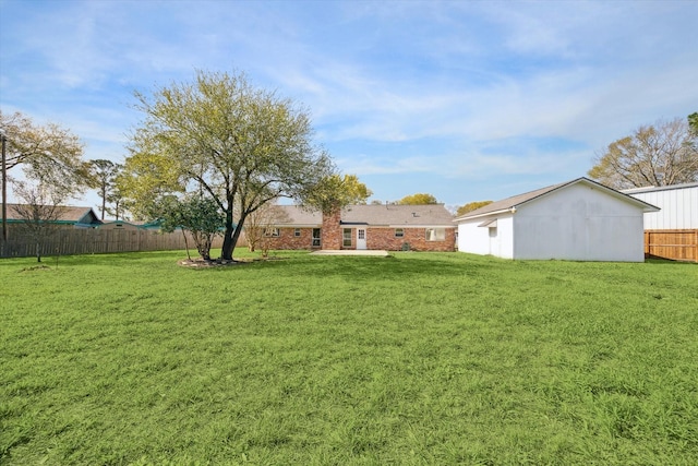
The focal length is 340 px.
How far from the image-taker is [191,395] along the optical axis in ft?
11.6

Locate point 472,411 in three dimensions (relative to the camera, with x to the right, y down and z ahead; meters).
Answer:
(1.18, 1.70, 3.21)

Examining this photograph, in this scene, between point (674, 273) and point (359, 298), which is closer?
point (359, 298)

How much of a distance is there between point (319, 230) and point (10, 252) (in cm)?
1929

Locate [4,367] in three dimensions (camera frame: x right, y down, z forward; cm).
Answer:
(-420, 164, 412)

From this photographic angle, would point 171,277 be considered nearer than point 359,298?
No

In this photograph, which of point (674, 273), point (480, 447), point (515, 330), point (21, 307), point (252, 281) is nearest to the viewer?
point (480, 447)

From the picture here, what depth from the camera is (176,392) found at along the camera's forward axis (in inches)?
141

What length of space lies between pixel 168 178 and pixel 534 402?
13855 millimetres

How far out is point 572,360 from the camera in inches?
170

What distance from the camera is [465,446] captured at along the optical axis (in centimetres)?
271

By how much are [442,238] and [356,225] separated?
725 centimetres

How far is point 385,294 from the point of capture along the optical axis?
7855mm

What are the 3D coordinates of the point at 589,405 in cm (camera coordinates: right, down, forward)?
(234, 168, 329)

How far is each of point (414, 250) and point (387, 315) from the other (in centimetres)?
2190

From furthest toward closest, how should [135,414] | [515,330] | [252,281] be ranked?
1. [252,281]
2. [515,330]
3. [135,414]

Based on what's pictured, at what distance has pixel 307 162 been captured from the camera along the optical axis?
583 inches

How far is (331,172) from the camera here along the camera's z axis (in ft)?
51.7

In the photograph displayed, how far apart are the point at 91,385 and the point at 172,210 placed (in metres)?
10.9

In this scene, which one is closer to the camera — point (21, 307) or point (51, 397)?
point (51, 397)

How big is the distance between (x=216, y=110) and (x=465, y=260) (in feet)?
42.9

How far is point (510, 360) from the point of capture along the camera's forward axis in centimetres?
432

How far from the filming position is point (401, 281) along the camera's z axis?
31.1 feet
